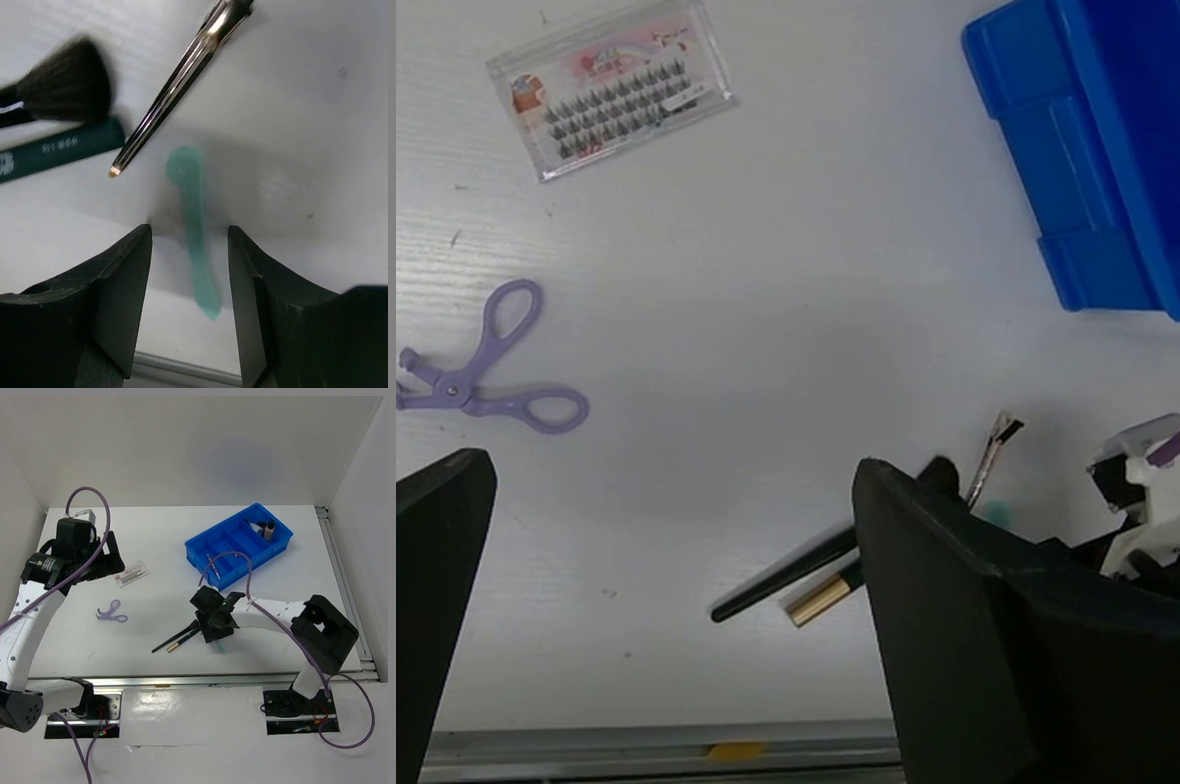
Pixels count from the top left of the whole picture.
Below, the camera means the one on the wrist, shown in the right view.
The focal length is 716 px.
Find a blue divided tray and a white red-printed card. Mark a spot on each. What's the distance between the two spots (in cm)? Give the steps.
Blue divided tray: pixel (1061, 147), depth ~ 38.7 cm
White red-printed card: pixel (612, 102), depth ~ 37.5 cm
Offset across the image ~ 24.5 cm
Depth offset = 38.7 - 37.5 = 1.2 cm
Total distance = sqrt(offset across the image**2 + depth offset**2) = sqrt(24.5**2 + 1.2**2) = 24.5 cm
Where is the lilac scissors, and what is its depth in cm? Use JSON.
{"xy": [457, 387], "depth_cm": 36.8}
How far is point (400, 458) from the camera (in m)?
0.372
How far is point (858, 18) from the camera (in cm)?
40.2
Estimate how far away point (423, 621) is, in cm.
11.5
